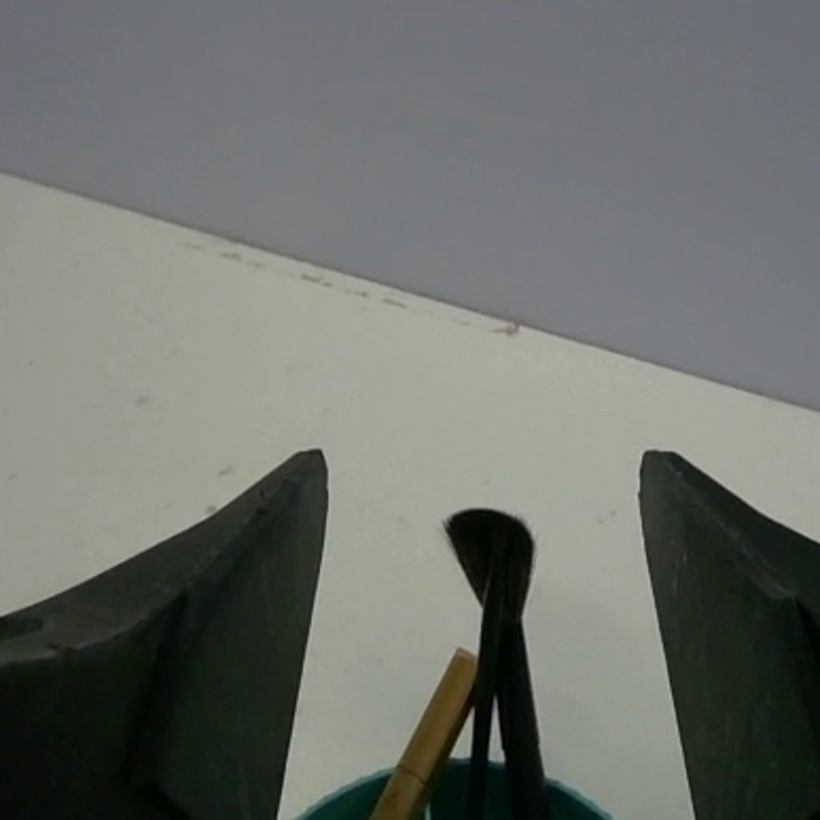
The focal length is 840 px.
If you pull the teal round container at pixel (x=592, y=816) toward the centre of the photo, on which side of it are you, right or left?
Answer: Left.
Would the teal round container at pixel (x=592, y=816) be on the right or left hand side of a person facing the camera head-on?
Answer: Left.
